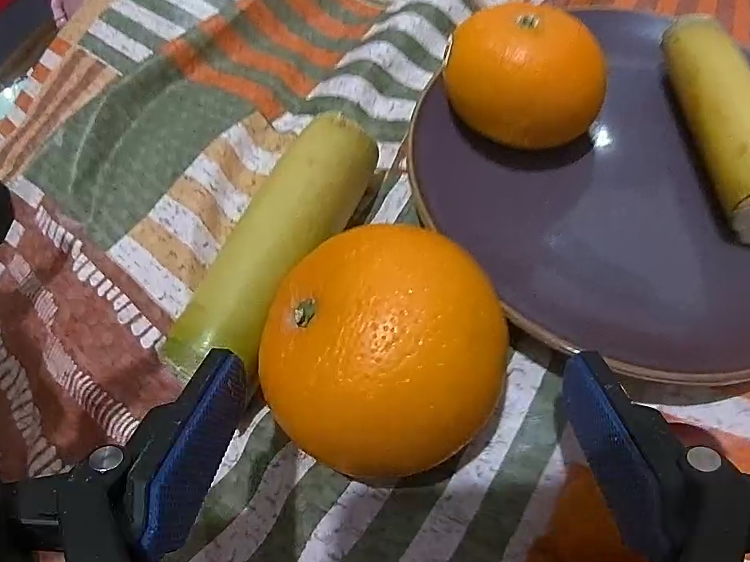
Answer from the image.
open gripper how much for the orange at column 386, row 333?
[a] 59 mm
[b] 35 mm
[a] 59 mm
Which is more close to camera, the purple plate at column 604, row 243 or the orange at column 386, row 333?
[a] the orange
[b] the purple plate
[a] the orange
